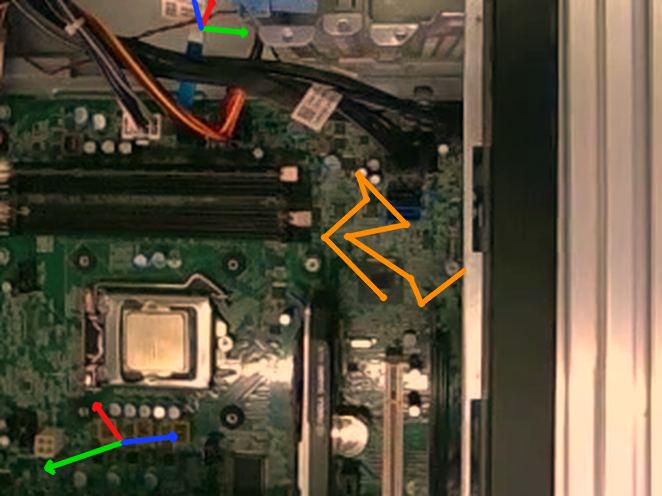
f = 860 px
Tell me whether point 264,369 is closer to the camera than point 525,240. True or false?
False
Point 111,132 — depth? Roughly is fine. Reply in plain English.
Roughly 0.41 metres from the viewpoint.
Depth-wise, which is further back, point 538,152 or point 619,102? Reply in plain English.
That's point 619,102.
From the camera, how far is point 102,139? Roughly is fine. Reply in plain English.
That's 0.42 metres.
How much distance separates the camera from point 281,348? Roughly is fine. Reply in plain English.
That's 0.43 metres.
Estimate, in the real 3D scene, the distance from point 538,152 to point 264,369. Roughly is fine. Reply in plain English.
Close to 0.22 metres.
